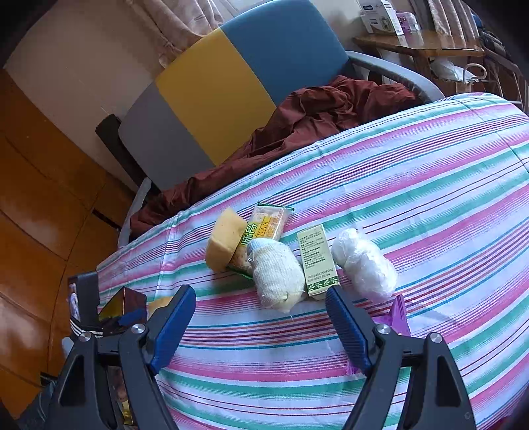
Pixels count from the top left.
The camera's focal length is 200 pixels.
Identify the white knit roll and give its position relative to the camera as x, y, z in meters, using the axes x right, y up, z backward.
(0.016, -0.040, -0.186)
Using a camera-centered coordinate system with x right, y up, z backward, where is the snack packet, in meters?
(0.006, 0.004, -0.267)
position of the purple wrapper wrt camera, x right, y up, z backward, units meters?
(0.114, -0.070, -0.134)
